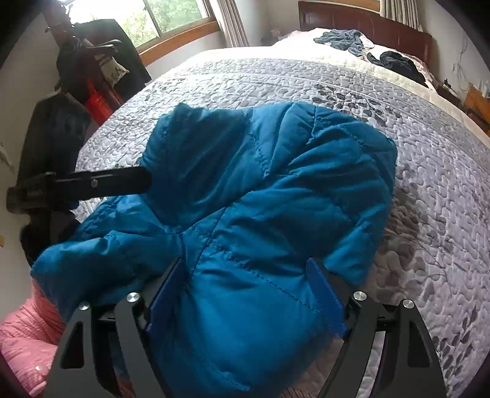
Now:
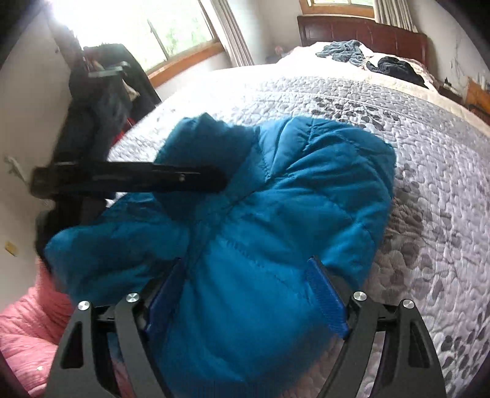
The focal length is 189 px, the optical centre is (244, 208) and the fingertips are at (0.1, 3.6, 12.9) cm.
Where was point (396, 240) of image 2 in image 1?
[393, 241]
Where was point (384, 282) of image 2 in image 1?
[379, 282]
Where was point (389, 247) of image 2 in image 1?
[386, 248]
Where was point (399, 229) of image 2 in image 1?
[396, 230]
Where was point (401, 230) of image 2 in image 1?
[399, 232]
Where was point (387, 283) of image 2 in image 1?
[382, 283]
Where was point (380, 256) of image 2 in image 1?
[377, 256]
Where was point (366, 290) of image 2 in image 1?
[364, 290]
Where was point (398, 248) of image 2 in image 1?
[395, 249]
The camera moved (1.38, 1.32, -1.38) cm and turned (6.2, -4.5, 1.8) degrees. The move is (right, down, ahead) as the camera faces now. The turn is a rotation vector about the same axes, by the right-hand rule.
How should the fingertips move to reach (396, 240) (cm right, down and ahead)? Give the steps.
Same point in image 1: (393, 241)
Lens distortion: too large to triangulate
Estimated depth ≈ 15.9 cm
Right of the camera ≈ 17.1 cm
Down from the camera ≈ 3.7 cm
Offset = (right, down, depth) - fingertips = (17.1, 3.7, 15.9) - (0.1, 3.6, 12.9) = (17.0, 0.1, 3.0) cm
If I closed now, would that point be between the fingertips? no
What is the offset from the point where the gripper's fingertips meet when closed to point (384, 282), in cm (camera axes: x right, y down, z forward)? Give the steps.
Same point in image 1: (379, 282)
Lens distortion: too large to triangulate
Estimated depth ≈ 14.3 cm
Right of the camera ≈ 14.4 cm
Down from the camera ≈ 7.6 cm
Offset = (right, down, depth) - fingertips = (14.4, 7.6, 14.3) - (0.1, 3.6, 12.9) = (14.3, 4.0, 1.4) cm
If I closed now, would that point be between the fingertips? no
